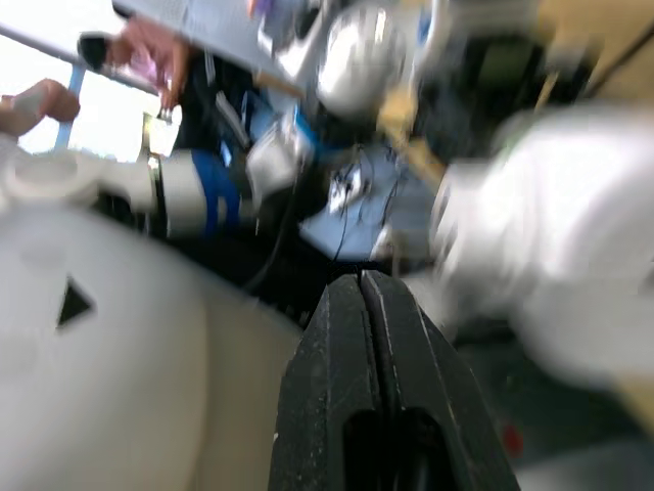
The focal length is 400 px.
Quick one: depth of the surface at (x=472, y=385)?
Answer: 65 mm
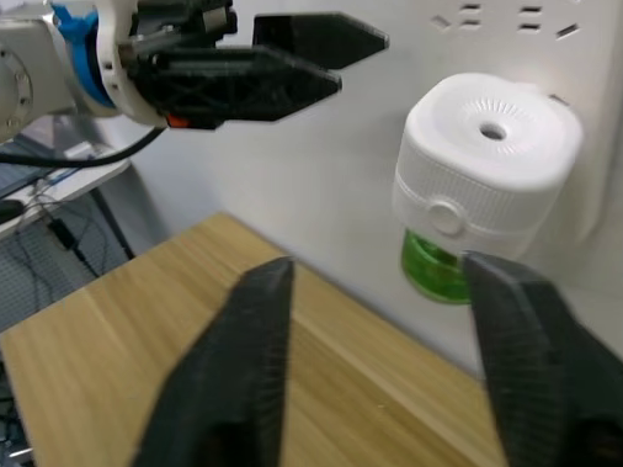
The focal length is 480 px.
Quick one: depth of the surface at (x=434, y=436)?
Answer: 370 mm
